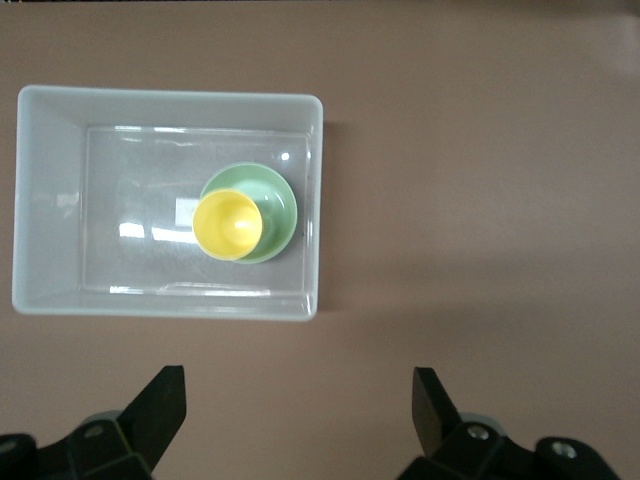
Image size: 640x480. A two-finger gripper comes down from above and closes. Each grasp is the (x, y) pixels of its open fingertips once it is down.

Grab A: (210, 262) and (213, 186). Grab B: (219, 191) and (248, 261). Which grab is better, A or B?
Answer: A

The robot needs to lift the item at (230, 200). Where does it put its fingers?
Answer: [[226, 263], [244, 189]]

